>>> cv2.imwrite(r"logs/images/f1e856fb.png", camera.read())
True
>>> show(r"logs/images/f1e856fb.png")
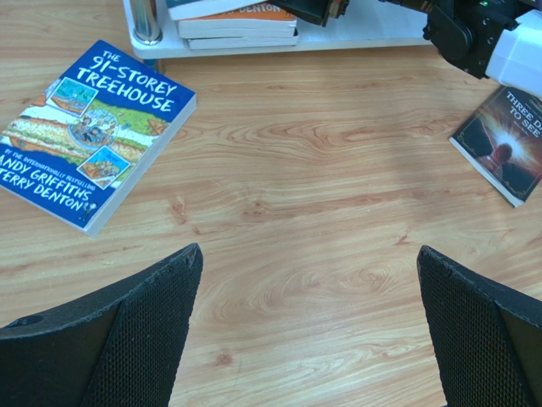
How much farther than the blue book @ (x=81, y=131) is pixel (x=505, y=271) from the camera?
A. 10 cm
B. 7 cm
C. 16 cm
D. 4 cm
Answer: B
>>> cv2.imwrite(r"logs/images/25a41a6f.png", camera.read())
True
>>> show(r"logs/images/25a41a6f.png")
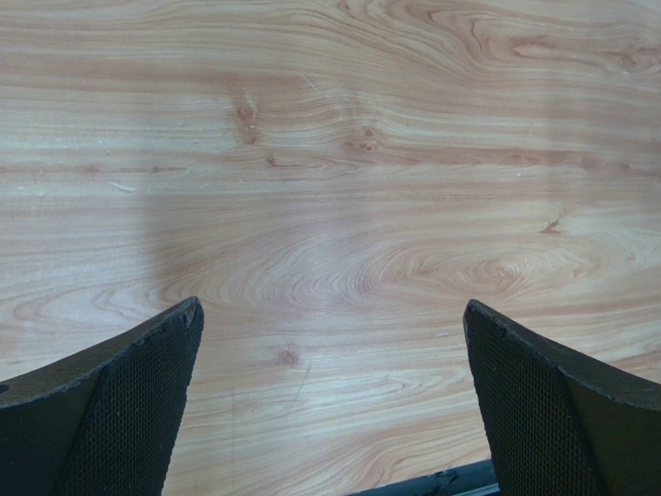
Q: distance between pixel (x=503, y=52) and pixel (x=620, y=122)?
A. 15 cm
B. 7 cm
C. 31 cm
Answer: A
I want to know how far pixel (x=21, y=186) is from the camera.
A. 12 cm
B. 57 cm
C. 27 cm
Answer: C
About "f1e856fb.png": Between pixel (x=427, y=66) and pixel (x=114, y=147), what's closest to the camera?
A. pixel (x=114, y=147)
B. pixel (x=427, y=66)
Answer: A
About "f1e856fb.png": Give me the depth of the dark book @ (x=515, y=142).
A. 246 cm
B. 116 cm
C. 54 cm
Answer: C
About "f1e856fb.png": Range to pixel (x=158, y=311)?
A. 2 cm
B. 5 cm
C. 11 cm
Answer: C
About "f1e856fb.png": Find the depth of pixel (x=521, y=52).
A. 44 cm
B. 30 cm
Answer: B
